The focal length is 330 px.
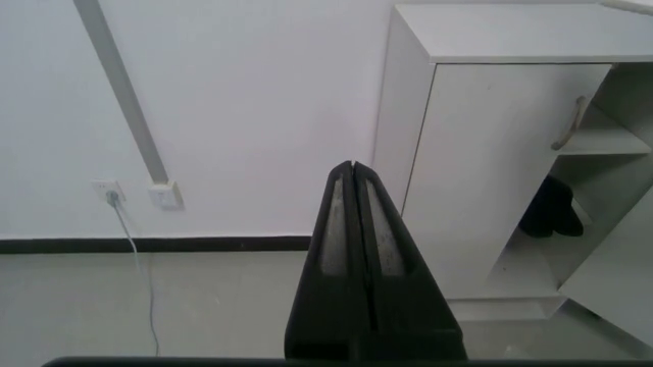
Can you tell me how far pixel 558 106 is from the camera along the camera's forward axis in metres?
0.49

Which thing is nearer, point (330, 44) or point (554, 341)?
point (330, 44)

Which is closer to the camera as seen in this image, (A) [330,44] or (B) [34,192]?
(A) [330,44]

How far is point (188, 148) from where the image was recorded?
0.86 metres

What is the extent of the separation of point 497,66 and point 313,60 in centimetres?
39.9

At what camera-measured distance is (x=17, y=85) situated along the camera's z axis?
29.26 inches

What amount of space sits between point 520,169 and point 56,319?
1.28 metres

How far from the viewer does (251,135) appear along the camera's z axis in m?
0.84

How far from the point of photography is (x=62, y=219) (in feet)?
3.42

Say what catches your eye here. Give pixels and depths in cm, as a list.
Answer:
- cabinet (489,174): 57.7 cm
- shelf (602,138): 68.9 cm

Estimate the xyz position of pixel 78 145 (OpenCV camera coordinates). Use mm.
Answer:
(-637, -110, 854)

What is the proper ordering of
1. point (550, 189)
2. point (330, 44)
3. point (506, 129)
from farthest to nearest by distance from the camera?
point (550, 189), point (330, 44), point (506, 129)

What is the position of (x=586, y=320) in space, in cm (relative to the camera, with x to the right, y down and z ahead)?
(80.2, 40.9, 101.9)

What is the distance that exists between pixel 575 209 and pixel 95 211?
4.456 feet

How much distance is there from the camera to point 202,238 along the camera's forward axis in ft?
3.62

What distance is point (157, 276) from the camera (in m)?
1.08

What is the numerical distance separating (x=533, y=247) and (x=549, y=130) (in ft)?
2.09

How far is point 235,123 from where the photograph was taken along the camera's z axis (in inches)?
32.24
